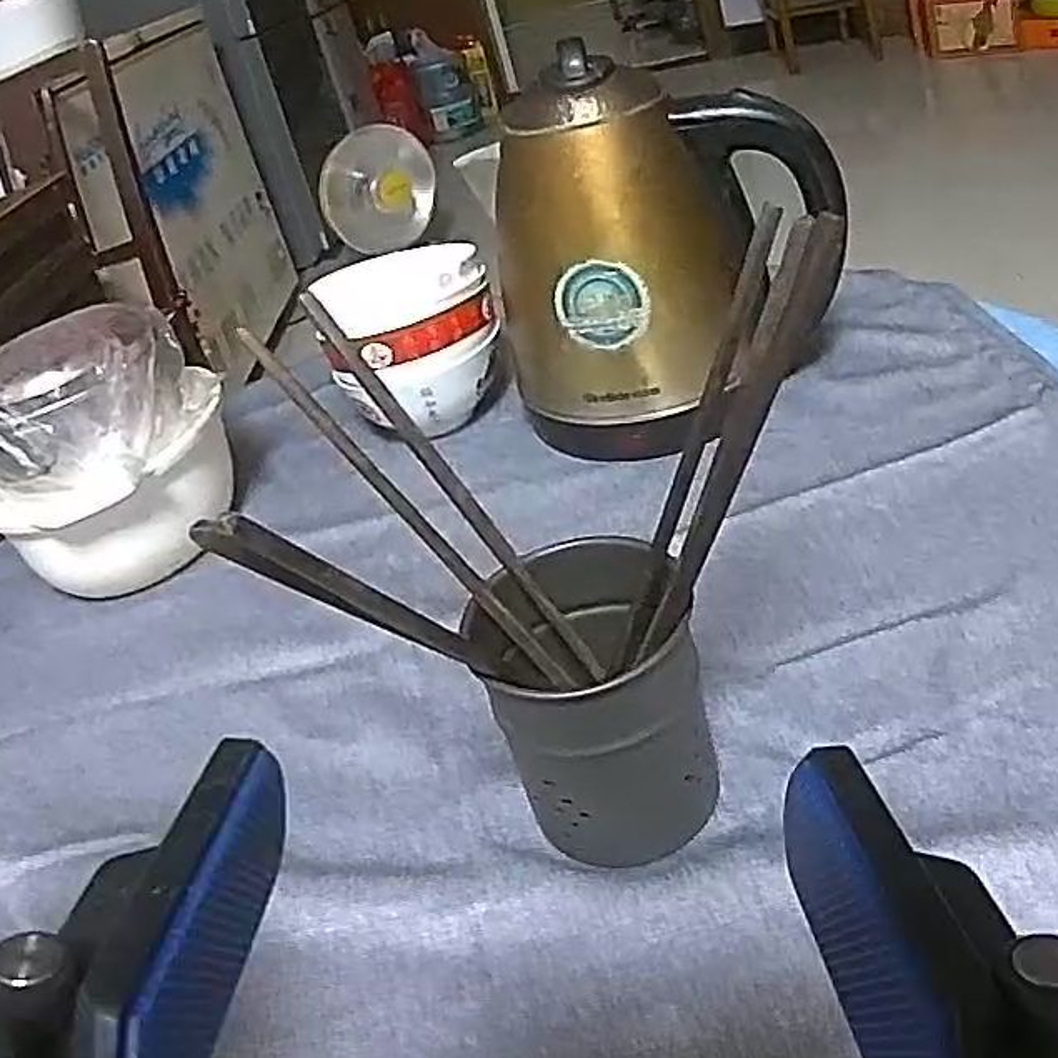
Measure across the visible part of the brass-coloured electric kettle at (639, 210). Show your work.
Real size ≈ 21.1 cm
Endpoints: (518, 381), (723, 93)
Apparent size = √((723 − 518)² + (381 − 93)²) = 354 px
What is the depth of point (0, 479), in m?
0.570
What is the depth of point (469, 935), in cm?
36.1
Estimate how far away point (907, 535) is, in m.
0.484
